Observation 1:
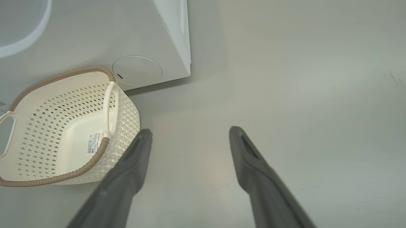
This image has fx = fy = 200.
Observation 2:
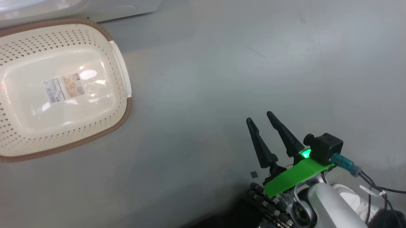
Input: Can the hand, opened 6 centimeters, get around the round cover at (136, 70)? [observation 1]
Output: no
